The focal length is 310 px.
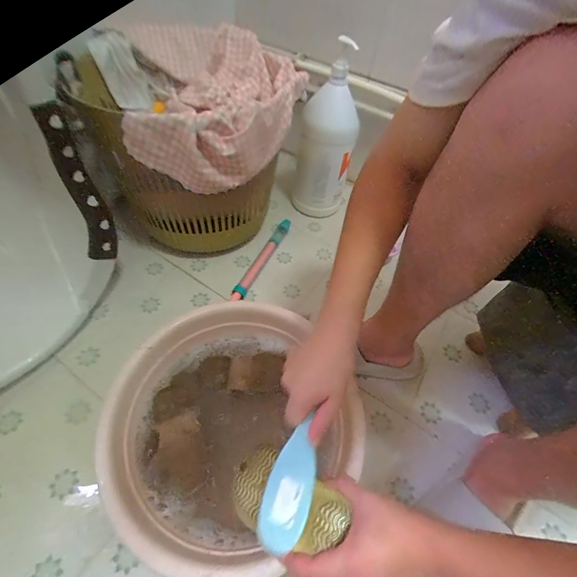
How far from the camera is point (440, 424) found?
1.866ft

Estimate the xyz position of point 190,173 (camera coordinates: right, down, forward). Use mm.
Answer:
(-165, -192, 514)

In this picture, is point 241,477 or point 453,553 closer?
point 453,553

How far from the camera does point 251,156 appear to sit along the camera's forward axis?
0.53 metres

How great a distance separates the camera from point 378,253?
0.38 metres

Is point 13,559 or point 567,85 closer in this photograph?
point 567,85

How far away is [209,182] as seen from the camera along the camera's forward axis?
0.53 m

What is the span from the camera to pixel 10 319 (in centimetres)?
57.0

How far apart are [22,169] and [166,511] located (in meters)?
0.56

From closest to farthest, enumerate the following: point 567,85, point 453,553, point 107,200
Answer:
point 567,85 < point 453,553 < point 107,200

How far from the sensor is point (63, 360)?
58.3 cm

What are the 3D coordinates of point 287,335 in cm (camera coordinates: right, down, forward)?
(-0.2, 8.0, 52.9)

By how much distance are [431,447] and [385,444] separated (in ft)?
0.27

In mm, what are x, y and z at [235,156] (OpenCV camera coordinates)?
(-87, -217, 506)

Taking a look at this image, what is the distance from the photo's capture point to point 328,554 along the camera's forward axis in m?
0.31

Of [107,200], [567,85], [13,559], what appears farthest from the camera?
[107,200]

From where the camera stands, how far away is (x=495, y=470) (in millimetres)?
419

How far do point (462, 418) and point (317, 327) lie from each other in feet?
1.33

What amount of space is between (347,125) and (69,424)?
81.1cm

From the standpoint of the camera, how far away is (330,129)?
2.309 feet

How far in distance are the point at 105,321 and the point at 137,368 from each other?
255 millimetres

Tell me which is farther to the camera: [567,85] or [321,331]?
[321,331]

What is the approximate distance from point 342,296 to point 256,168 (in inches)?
12.74
